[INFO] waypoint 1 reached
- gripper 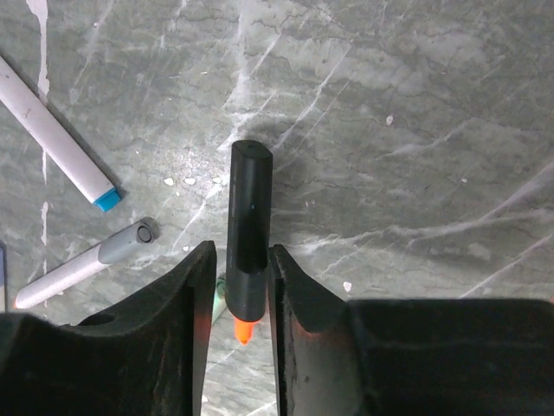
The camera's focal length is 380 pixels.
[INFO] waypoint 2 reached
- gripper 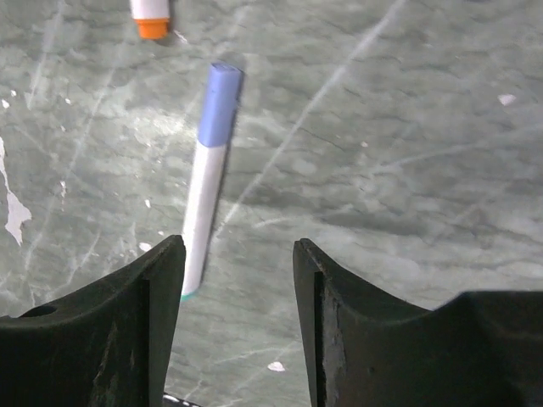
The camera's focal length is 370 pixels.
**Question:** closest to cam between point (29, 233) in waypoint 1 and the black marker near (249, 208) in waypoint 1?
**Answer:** The black marker near (249, 208) in waypoint 1.

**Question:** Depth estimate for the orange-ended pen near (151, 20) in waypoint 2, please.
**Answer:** 0.127 metres.

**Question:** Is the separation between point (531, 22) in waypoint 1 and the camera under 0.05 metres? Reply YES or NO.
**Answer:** NO.

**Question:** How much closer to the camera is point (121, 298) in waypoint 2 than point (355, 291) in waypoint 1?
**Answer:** 0.084 metres.

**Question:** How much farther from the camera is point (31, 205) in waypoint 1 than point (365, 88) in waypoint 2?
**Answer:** 0.066 metres.

